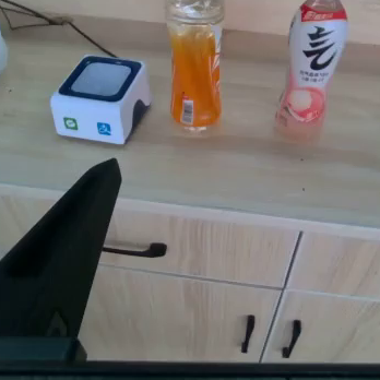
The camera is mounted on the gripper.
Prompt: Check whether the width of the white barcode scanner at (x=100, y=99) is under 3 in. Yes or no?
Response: No

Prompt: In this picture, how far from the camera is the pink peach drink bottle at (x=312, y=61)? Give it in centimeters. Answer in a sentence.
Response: The pink peach drink bottle at (x=312, y=61) lies at roughly 41.3 cm from the camera.

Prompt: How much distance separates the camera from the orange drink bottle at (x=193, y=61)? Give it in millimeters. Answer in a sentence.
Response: Looking through the camera, the orange drink bottle at (x=193, y=61) is about 422 mm away.

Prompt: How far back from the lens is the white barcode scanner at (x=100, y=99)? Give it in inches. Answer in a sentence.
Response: Relative to the camera, the white barcode scanner at (x=100, y=99) sits at a depth of 17.4 in.

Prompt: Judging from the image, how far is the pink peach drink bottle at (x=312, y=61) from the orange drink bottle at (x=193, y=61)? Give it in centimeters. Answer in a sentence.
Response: The orange drink bottle at (x=193, y=61) lies at a distance from the pink peach drink bottle at (x=312, y=61) of about 13.8 cm.

